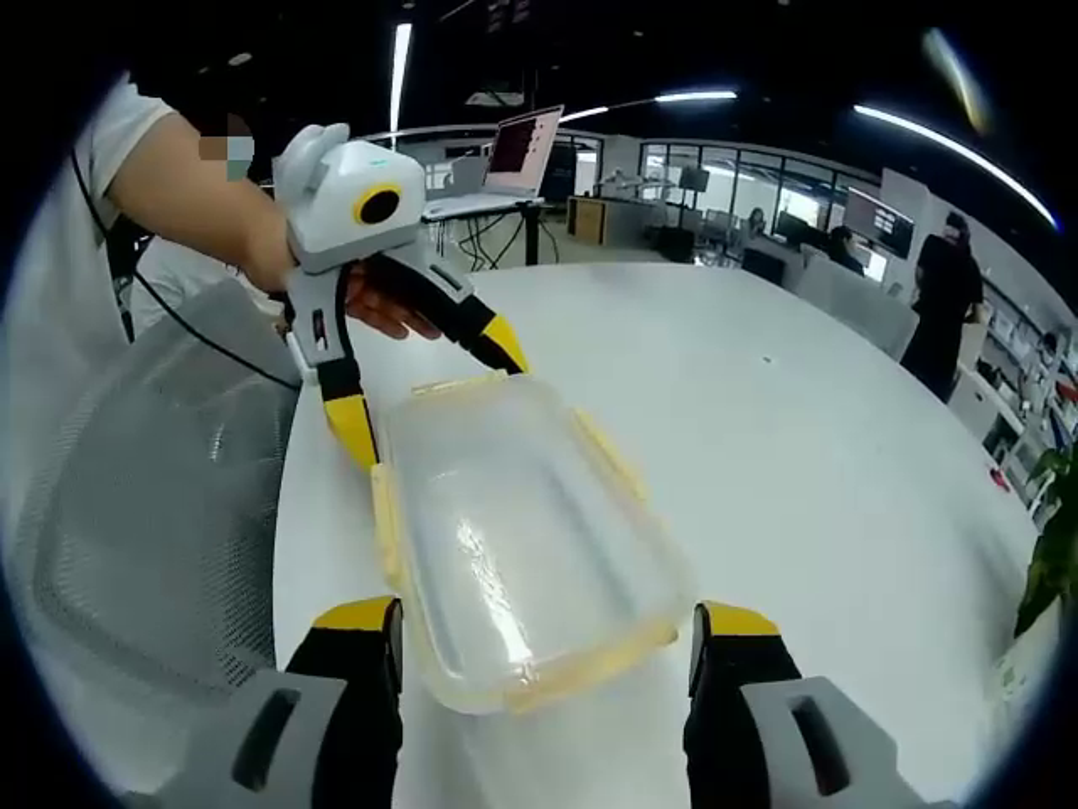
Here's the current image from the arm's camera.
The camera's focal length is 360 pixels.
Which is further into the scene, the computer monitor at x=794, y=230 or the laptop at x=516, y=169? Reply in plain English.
The computer monitor.
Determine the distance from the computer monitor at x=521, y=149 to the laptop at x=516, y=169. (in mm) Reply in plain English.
Looks like 58 millimetres.
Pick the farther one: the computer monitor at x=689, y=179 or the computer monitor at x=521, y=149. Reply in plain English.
It's the computer monitor at x=689, y=179.
